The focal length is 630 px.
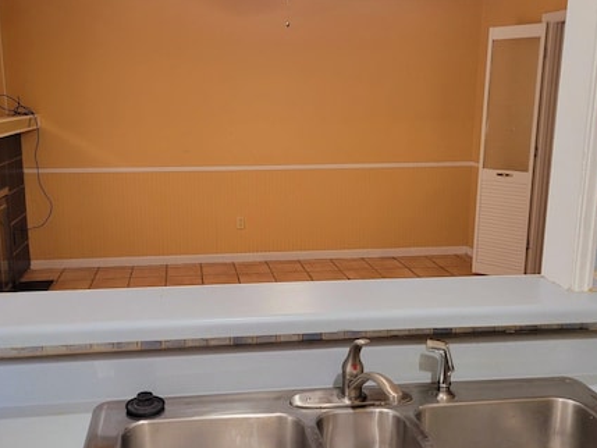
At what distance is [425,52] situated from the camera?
5.78m

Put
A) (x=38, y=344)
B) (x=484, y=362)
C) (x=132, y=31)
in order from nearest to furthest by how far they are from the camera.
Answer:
1. (x=38, y=344)
2. (x=484, y=362)
3. (x=132, y=31)

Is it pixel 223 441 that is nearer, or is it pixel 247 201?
pixel 223 441

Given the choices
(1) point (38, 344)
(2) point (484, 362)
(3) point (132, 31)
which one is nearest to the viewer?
(1) point (38, 344)

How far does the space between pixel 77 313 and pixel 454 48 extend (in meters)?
5.21

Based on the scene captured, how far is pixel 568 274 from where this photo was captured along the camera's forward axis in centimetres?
148

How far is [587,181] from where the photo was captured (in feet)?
4.68

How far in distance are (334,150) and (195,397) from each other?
15.1 ft

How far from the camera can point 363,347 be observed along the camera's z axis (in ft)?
4.40

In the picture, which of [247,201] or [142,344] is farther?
[247,201]

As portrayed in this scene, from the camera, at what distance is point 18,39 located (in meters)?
5.16

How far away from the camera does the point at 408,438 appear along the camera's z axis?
124 centimetres

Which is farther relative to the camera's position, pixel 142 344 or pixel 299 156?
pixel 299 156

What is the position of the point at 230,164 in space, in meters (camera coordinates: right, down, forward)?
(-0.61, -0.53, 5.61)

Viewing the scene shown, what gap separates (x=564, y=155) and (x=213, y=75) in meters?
4.39

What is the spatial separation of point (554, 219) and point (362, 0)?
178 inches

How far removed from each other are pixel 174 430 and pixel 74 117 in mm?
4647

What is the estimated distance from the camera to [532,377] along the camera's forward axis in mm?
1437

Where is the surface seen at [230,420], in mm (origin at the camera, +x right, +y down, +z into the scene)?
(-136, 391, 1232)

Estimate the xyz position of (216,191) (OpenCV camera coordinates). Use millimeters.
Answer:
(-741, -293, 5618)

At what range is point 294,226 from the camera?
580cm

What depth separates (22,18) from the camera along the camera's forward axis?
515 centimetres

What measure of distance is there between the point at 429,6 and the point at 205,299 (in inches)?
196
